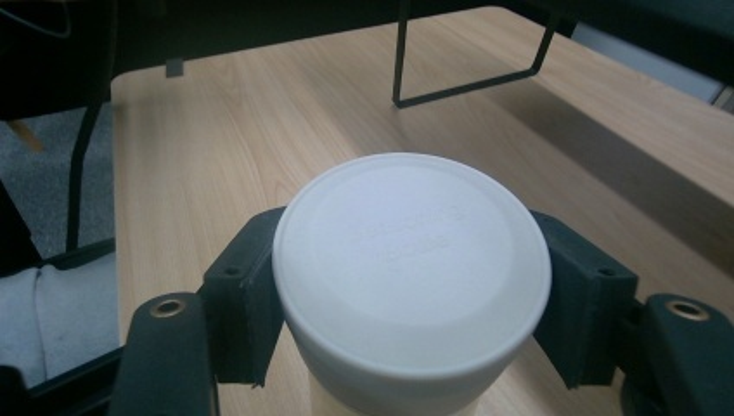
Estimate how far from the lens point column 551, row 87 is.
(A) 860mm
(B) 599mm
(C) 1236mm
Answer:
B
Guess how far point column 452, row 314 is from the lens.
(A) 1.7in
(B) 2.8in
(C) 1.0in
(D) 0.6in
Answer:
B
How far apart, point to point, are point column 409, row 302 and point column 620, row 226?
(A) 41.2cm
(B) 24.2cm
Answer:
A
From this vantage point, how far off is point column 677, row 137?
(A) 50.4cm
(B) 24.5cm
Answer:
A
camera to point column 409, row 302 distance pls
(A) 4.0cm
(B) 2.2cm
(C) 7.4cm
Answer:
C
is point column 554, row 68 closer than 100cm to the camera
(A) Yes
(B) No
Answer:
A
